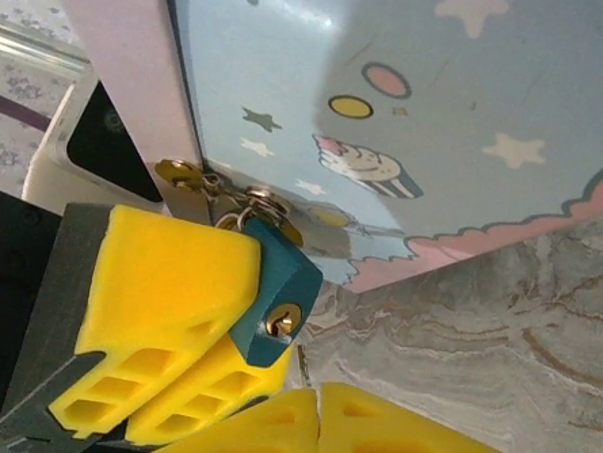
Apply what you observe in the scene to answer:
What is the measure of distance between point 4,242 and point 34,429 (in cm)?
5.4

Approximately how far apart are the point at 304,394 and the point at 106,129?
130 mm

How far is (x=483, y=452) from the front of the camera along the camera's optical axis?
0.223 feet

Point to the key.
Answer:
(304, 366)

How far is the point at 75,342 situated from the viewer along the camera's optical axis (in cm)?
11.0

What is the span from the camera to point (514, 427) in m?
0.158

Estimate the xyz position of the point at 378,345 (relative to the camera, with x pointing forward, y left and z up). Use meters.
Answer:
(0.228, -0.033, -0.051)

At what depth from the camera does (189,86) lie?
0.087 m

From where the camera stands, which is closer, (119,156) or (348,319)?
(119,156)

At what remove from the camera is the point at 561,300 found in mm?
155

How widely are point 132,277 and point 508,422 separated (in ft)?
0.394

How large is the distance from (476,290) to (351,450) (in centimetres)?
12.8

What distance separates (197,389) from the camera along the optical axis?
127mm

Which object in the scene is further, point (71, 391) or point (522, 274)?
point (522, 274)

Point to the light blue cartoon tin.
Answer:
(446,67)

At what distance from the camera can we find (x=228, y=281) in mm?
111

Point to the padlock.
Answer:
(279,285)

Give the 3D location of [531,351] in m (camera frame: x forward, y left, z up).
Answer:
(0.159, -0.070, -0.038)

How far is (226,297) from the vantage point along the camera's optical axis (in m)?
0.110

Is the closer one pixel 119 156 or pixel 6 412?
pixel 6 412
